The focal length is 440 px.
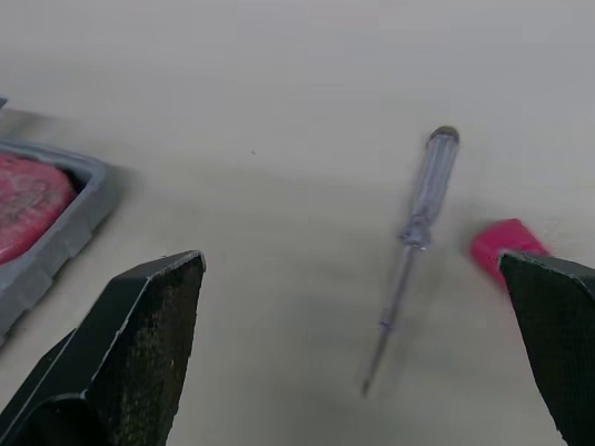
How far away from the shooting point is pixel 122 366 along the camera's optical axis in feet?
0.202

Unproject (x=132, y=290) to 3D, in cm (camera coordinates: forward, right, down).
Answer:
(6.9, -2.6, 1.1)

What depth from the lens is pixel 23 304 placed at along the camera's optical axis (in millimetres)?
165

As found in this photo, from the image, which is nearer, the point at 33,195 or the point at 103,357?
the point at 103,357

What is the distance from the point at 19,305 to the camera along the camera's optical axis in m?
0.164

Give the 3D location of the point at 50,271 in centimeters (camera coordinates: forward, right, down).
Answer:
(17.4, -9.7, 1.9)

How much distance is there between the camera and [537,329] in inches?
3.26

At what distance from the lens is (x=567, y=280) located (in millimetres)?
74

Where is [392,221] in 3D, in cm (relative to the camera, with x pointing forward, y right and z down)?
(18.2, 4.0, -0.1)

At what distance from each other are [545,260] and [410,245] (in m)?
0.087

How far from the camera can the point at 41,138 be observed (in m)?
0.243

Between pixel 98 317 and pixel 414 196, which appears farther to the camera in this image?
pixel 414 196

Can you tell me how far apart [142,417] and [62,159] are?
0.175 metres

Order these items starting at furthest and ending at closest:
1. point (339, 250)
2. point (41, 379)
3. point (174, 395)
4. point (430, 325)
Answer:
point (339, 250) → point (430, 325) → point (174, 395) → point (41, 379)

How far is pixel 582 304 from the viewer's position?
0.227 ft

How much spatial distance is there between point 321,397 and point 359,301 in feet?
0.126

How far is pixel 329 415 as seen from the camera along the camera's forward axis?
0.132 meters

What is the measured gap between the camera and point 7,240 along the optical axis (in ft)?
0.573

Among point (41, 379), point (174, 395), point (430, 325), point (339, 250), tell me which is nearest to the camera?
point (41, 379)

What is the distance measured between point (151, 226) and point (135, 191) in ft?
0.083

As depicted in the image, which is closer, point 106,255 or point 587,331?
point 587,331

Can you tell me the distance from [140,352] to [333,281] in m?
0.107

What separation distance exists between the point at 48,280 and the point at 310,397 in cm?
11.3
